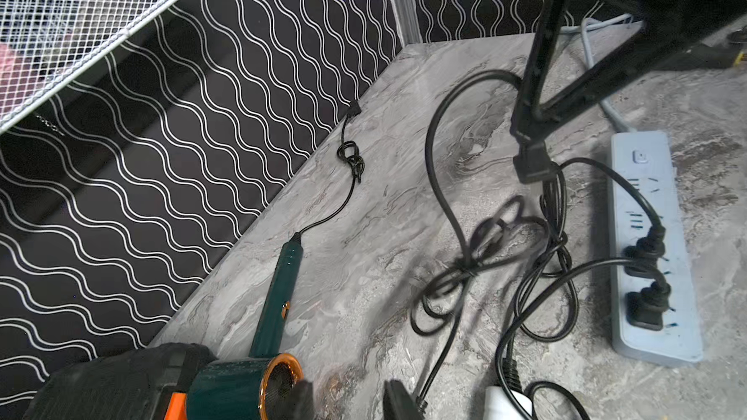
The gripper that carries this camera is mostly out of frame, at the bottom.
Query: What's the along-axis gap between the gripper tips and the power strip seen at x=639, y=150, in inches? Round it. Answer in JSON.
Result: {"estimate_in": 9}
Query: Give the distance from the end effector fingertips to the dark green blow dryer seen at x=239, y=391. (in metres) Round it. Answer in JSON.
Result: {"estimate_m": 0.23}
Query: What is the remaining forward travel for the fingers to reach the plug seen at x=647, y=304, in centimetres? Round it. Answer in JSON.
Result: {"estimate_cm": 10}
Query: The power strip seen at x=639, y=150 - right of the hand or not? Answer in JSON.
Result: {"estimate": true}
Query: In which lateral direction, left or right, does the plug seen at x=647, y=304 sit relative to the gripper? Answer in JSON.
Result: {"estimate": "right"}
